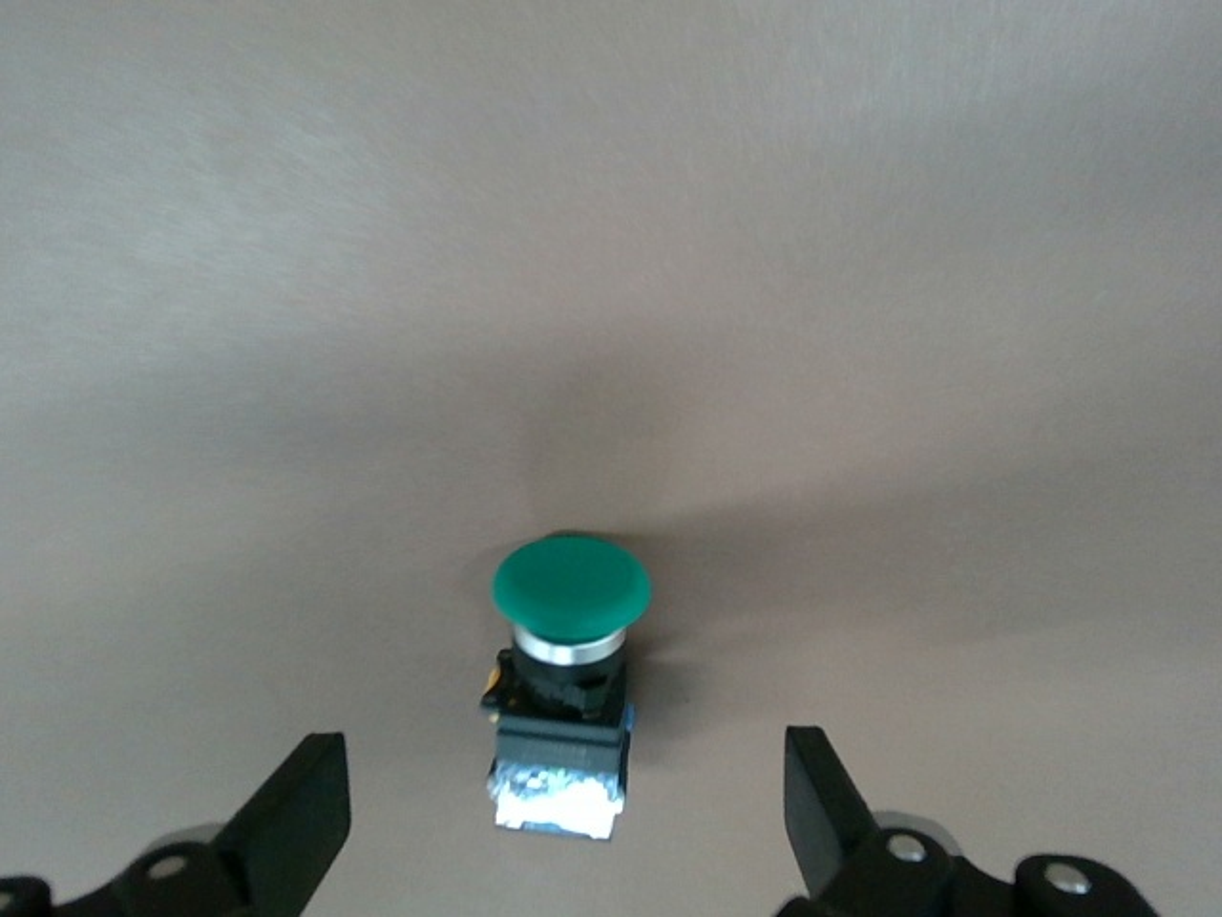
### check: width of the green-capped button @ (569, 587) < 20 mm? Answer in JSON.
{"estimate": false}

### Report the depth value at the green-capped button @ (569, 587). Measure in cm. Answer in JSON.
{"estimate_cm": 17.8}

